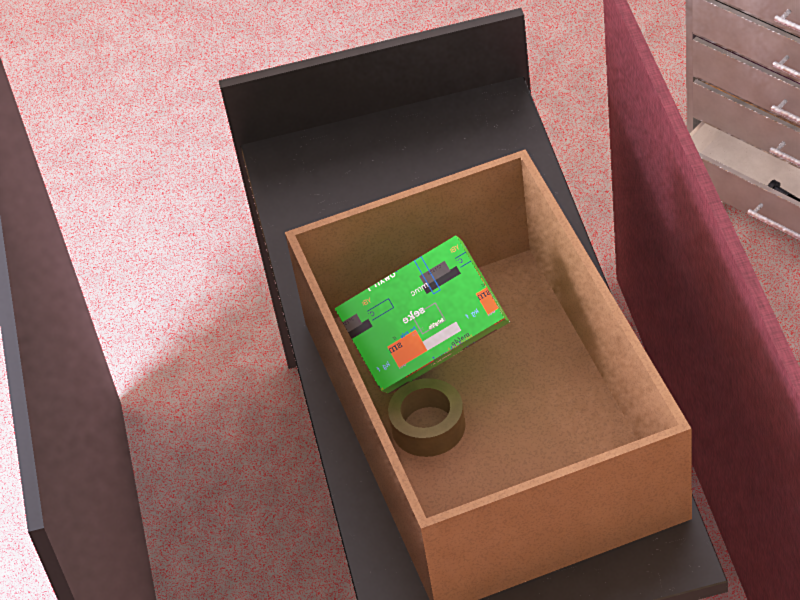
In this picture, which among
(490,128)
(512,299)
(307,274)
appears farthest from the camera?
(490,128)

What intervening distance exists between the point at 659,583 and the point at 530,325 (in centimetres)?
51.9

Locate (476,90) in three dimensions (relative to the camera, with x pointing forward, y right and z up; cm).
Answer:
(364.1, 13.5, 37.0)

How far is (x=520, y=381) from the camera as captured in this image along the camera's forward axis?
320.4 cm

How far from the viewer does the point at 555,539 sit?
9.574 feet

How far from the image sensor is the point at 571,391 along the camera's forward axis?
318.0cm

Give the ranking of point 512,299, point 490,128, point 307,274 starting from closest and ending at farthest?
point 307,274 < point 512,299 < point 490,128

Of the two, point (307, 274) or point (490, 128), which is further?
point (490, 128)

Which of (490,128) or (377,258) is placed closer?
(377,258)

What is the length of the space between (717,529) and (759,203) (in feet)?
2.466

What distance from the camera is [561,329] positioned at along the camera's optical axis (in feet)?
10.703

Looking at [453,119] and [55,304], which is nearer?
[55,304]

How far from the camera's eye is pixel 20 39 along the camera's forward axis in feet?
15.846

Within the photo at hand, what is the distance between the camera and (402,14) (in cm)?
473.8

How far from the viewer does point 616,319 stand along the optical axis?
9.789 feet

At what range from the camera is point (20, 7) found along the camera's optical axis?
4.905 meters

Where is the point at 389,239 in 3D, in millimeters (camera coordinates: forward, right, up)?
(3243, -17, 95)

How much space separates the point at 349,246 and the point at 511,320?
289mm

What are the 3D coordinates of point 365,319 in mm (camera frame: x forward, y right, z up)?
(3122, -52, -30)

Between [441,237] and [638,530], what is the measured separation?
597mm

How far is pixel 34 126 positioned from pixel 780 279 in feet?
5.579

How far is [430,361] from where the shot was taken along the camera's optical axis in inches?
121.84

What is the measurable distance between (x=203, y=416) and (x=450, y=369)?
93.4 centimetres
